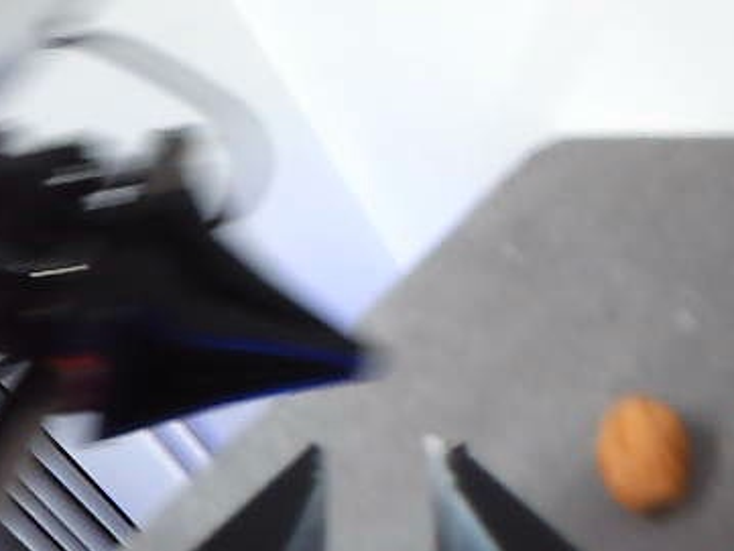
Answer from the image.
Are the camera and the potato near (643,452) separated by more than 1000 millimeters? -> no
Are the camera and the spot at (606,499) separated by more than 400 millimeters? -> yes
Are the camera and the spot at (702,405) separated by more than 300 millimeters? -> yes
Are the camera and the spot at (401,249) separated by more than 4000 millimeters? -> no
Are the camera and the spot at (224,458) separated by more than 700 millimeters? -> yes
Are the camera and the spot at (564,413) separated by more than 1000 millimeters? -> no
